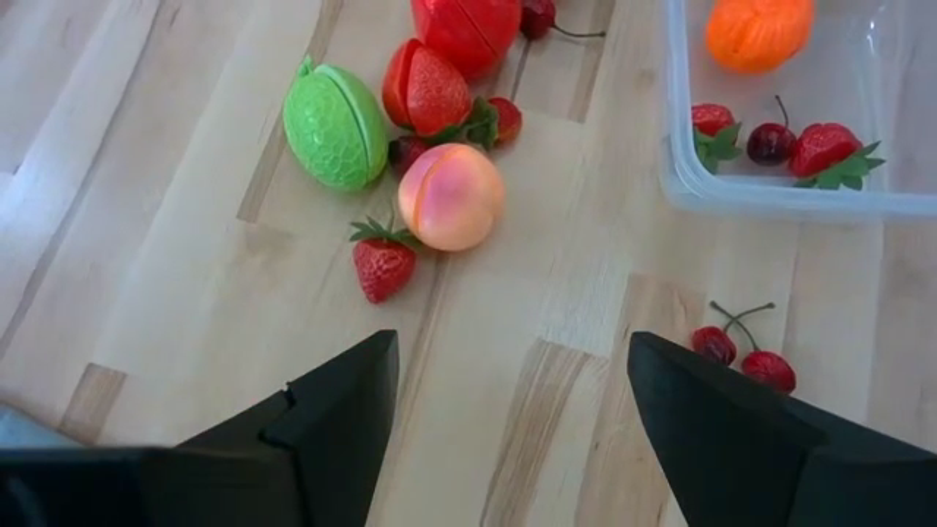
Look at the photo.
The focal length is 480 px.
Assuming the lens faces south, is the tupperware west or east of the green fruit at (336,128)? west
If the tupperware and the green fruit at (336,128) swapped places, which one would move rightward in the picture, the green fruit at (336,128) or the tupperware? the green fruit
